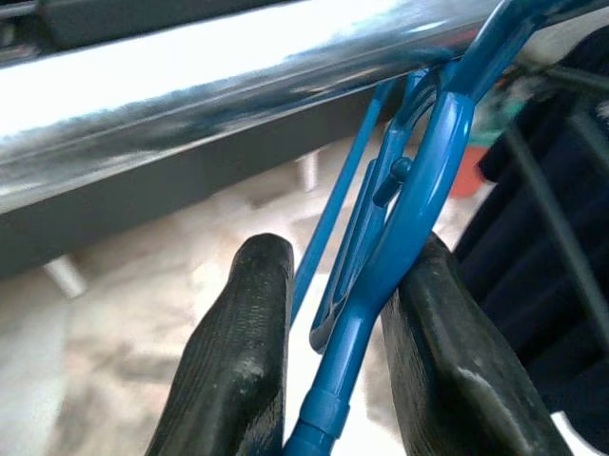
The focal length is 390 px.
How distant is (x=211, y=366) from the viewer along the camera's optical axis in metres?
0.06

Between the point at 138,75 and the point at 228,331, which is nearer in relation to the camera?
the point at 228,331

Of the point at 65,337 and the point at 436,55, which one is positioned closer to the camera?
the point at 436,55

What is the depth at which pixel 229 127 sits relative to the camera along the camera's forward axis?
0.09 m

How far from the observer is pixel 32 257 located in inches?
30.61

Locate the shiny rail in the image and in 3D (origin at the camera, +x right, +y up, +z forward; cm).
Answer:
(237, 85), at (-1.6, 3.2, 8.7)

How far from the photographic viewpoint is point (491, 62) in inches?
2.73

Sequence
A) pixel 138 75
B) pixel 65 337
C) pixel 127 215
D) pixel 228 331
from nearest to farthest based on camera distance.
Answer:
pixel 228 331 → pixel 138 75 → pixel 127 215 → pixel 65 337

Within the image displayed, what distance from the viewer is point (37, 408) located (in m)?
0.82

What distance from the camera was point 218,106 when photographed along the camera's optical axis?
0.09 metres

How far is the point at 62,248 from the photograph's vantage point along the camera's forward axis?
0.80 m

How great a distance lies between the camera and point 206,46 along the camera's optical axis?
8.5 cm

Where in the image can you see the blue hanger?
(420, 218)

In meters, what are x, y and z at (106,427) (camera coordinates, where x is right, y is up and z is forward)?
(-0.427, -0.418, 0.800)

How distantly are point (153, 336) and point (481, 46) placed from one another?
99.4 cm

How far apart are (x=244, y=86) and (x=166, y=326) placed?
962 millimetres

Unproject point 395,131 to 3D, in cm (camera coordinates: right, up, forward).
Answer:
(3.0, 3.4, 13.9)

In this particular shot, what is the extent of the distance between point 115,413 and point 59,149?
91.9 centimetres

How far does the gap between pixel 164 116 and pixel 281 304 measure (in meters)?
0.05
